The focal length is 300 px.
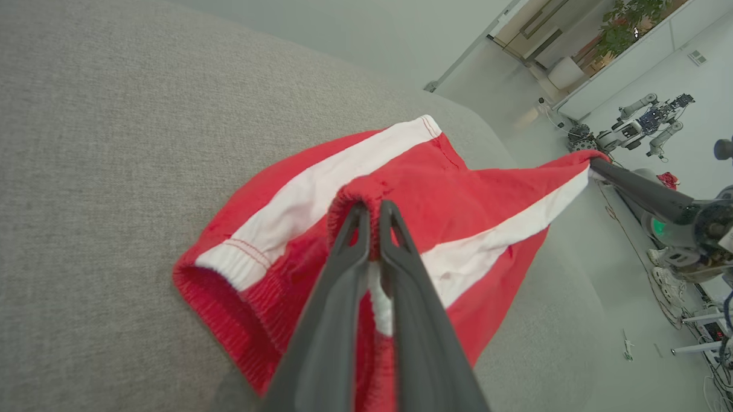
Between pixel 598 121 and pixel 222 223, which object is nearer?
pixel 222 223

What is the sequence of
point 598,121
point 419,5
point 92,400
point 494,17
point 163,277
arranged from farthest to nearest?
point 598,121, point 494,17, point 419,5, point 163,277, point 92,400

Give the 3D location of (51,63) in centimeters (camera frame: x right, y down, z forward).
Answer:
(-16.7, -7.5, 14.1)

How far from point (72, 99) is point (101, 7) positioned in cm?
9.9

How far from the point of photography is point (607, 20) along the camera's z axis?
10.755 ft

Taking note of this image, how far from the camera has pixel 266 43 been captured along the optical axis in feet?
0.92

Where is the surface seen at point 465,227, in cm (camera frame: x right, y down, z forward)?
(6.7, 1.5, 19.9)

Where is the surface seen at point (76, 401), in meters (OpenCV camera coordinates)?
(-0.099, 0.067, 0.095)

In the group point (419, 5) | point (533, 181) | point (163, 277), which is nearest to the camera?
point (163, 277)

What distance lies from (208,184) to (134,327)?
0.07 m

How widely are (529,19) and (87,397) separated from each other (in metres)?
4.14

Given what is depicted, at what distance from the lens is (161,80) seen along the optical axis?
0.18 m

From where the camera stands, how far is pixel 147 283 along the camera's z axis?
0.12m

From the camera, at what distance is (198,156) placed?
0.16m

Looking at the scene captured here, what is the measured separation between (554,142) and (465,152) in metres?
2.58

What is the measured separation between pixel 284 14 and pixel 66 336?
605 mm

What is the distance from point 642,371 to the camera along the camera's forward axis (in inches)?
44.33

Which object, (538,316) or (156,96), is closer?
(156,96)

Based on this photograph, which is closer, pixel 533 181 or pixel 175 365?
pixel 175 365

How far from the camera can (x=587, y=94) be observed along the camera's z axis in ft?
9.15

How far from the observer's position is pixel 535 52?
11.502 ft

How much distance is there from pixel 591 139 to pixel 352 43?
2.54 metres

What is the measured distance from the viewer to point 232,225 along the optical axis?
5.62 inches
